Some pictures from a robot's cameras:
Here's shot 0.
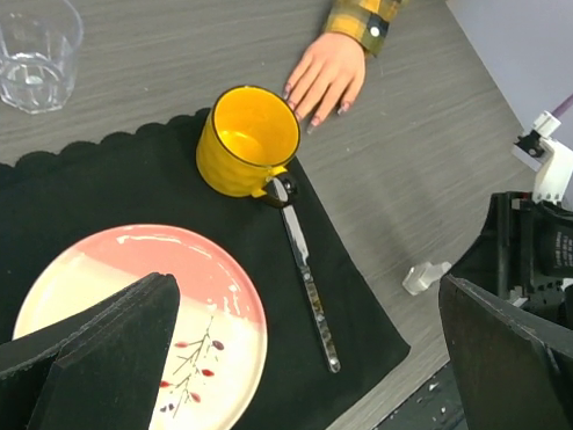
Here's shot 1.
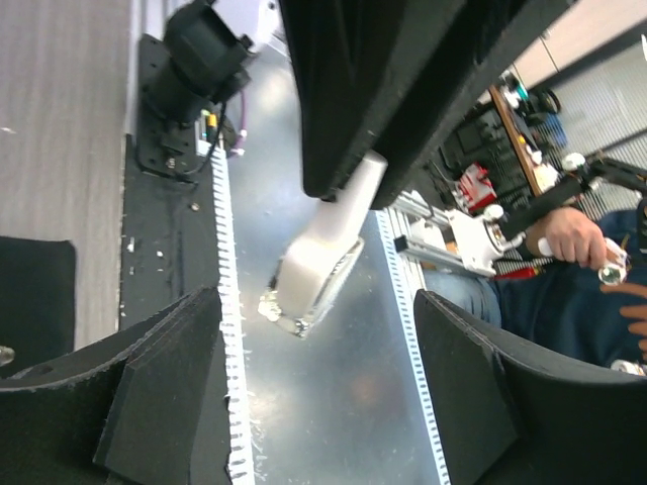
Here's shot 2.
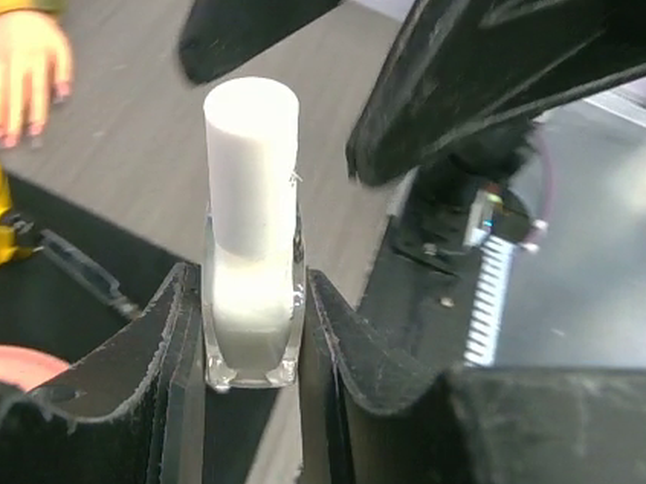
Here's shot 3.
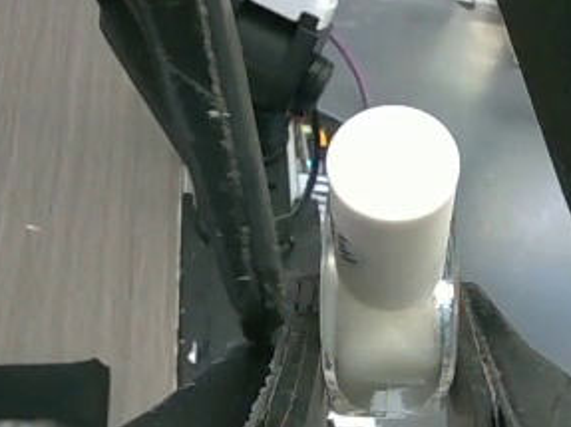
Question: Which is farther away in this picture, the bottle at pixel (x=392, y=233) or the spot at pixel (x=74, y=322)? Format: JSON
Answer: {"estimate": "spot at pixel (x=74, y=322)"}

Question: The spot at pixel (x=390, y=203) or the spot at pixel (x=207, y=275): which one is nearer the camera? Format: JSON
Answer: {"estimate": "spot at pixel (x=390, y=203)"}

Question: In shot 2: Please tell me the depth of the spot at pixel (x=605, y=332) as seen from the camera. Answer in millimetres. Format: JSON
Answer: {"estimate_mm": 606}

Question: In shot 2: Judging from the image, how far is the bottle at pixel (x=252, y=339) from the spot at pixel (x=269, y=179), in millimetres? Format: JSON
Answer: {"estimate_mm": 37}

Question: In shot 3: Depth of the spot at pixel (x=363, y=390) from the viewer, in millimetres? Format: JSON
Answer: {"estimate_mm": 117}

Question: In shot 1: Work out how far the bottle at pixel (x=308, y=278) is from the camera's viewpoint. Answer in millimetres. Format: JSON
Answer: {"estimate_mm": 122}

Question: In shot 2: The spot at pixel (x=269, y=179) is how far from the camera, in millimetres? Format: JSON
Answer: {"estimate_mm": 99}

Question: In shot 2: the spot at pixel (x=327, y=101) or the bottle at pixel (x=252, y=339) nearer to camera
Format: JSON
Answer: {"estimate": "bottle at pixel (x=252, y=339)"}

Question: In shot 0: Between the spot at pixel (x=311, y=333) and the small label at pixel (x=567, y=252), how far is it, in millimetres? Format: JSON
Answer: {"estimate_mm": 250}

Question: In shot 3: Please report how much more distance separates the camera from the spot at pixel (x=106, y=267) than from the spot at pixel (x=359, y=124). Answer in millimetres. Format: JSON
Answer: {"estimate_mm": 452}

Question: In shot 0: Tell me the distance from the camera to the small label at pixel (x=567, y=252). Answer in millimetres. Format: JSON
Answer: {"estimate_mm": 359}

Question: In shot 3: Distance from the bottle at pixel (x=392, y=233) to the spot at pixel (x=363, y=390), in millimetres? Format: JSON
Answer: {"estimate_mm": 37}

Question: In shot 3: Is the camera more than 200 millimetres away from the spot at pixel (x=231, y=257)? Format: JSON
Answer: {"estimate": false}

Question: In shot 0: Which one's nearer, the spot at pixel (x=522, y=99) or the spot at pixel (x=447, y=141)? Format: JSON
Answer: {"estimate": "spot at pixel (x=447, y=141)"}

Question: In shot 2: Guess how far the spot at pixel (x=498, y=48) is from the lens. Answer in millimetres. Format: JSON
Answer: {"estimate_mm": 118}

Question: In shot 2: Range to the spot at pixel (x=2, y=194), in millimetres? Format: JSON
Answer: {"estimate_mm": 405}

